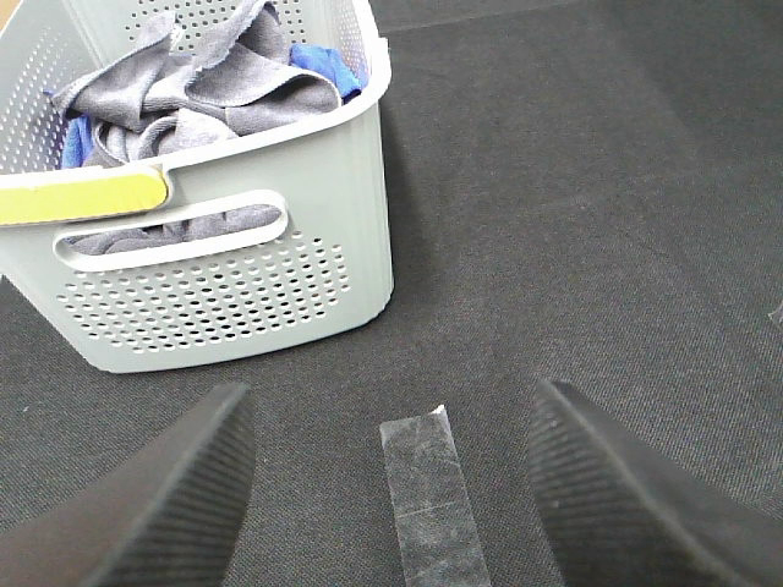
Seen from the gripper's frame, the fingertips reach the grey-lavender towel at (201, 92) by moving 5 inches to the left, 1 inch up and 15 inches forward.
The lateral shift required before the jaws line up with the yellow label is 6 inches to the left.
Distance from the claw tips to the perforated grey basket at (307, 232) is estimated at 9 inches.
